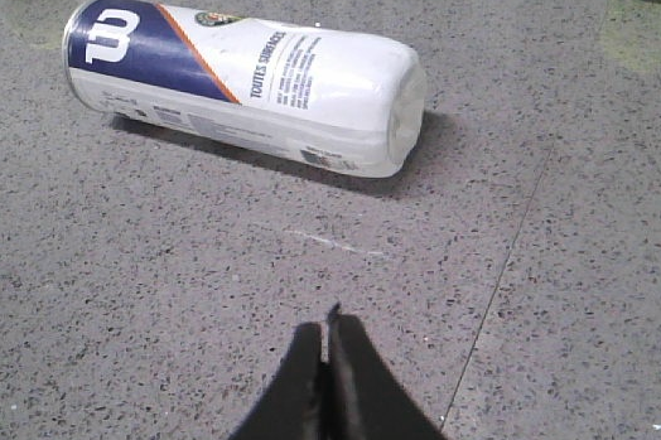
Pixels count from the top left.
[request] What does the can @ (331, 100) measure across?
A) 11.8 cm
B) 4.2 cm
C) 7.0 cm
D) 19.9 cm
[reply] C
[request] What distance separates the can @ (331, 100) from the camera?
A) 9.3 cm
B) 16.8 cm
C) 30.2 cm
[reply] C
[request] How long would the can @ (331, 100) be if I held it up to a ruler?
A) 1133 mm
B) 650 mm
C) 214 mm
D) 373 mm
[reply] C
